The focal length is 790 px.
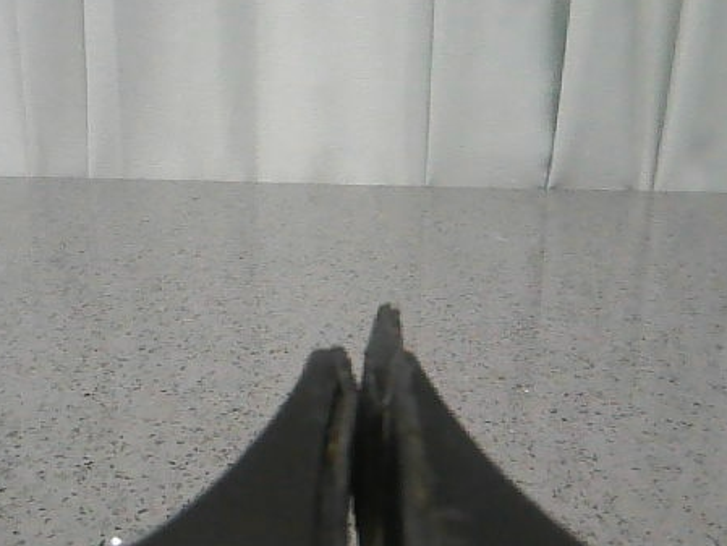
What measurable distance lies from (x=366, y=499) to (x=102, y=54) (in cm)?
68.2

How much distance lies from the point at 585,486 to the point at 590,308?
187mm

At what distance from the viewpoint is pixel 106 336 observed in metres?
0.42

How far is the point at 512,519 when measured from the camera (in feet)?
0.25

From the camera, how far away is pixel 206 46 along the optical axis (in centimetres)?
70.7

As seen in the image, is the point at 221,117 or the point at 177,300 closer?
the point at 177,300

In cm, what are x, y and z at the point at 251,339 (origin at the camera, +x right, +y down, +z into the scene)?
(-5.9, 3.5, 42.2)

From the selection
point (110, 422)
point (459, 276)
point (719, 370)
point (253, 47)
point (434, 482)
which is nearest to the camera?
point (434, 482)

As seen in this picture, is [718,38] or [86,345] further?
[718,38]

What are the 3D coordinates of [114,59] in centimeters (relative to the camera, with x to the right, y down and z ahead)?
(-22.4, -19.2, 70.7)

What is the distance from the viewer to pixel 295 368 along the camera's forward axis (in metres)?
0.39

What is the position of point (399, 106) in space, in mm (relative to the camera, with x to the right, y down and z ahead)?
(33, -154, 724)

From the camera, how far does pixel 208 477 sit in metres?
0.30

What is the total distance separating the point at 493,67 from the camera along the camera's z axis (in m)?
0.71

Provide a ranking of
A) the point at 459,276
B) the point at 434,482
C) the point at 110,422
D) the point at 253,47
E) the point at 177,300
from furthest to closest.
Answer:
1. the point at 253,47
2. the point at 459,276
3. the point at 177,300
4. the point at 110,422
5. the point at 434,482

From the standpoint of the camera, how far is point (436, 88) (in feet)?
2.35

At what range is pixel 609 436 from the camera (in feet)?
1.11

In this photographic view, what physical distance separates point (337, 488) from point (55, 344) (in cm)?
35.9

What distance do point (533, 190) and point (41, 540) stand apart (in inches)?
22.76

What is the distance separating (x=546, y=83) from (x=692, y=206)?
17.1 centimetres

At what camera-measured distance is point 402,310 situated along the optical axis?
46.5 centimetres

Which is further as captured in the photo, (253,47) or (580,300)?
(253,47)

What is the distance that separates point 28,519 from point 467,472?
0.784 ft
